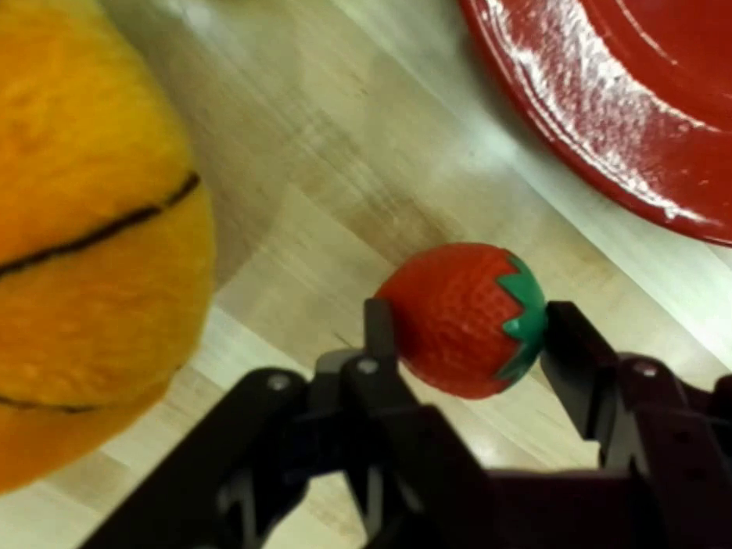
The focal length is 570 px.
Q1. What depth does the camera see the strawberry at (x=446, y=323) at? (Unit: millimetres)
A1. 150 millimetres or so.

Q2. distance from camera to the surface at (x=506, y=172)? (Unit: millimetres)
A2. About 198 millimetres from the camera.

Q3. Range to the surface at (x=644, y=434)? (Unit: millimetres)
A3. 94 millimetres from the camera.

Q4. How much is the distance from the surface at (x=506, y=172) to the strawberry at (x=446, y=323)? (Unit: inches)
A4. My estimate is 2.9 inches.

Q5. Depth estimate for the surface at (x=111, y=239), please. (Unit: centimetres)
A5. It's about 11.4 centimetres away.

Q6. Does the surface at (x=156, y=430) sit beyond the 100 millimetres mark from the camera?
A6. yep

